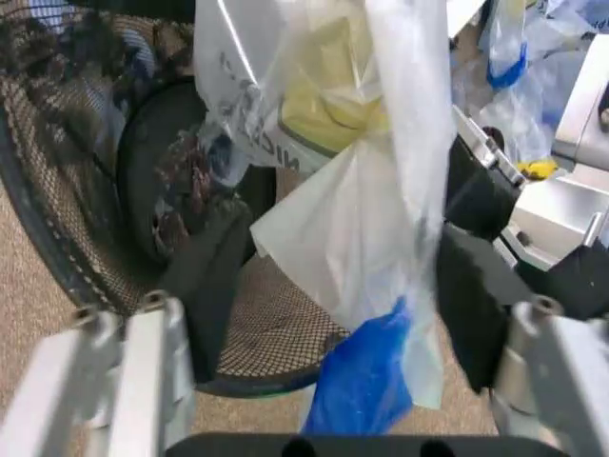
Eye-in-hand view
* **est. distance the point at [524, 68] to the point at [64, 176] (mm):** 802
* **camera range to the point at [524, 68] (mm):** 612
* **distance camera to the point at [29, 22] (mm):** 395
* **nearer of the point at [57, 302] and the point at [471, 102]:** point at [57, 302]
* **the point at [95, 212] depth (from camera) (mm):** 385
* **the point at [64, 176] camera range (mm):** 382
* **Euclidean the point at [57, 302]–the point at [95, 212] (mm):** 88
